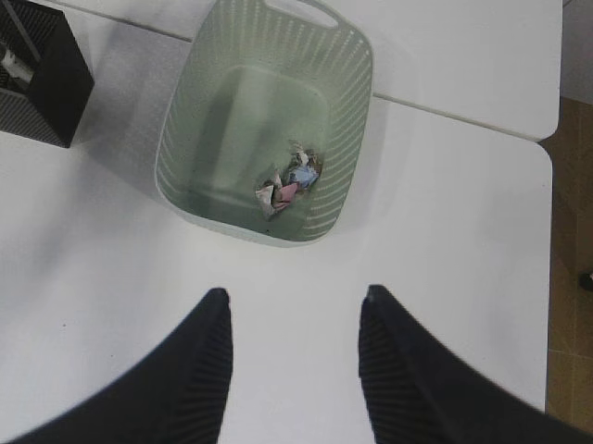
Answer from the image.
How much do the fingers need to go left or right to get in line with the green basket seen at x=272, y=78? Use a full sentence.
The horizontal offset in the image from the tool tip to the green basket is 16 mm to the left.
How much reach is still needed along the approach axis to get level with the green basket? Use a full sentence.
The remaining forward travel before the fingers are even with the green basket is 390 mm.
